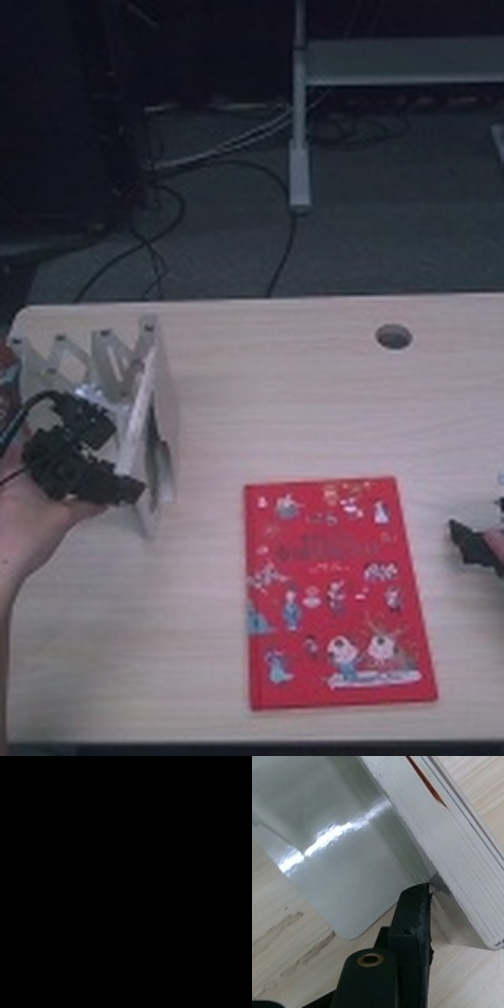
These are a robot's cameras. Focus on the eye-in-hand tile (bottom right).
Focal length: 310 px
> Tell me how far into the scene the metal rack near (317, 837) sits, measured from the camera. Give it in centimetres. Reply in plain English.
Measured from the camera, the metal rack near (317, 837) is 21.4 cm away.
> Tell me how far into the scene the surface at (330, 759) sits, measured from the camera. Give it in centimetres. Reply in plain English.
Measured from the camera, the surface at (330, 759) is 22.4 cm away.
> Tell me how far into the scene the surface at (271, 949) sits, measured from the camera. Give it in centimetres. Reply in plain English.
Measured from the camera, the surface at (271, 949) is 20.4 cm away.
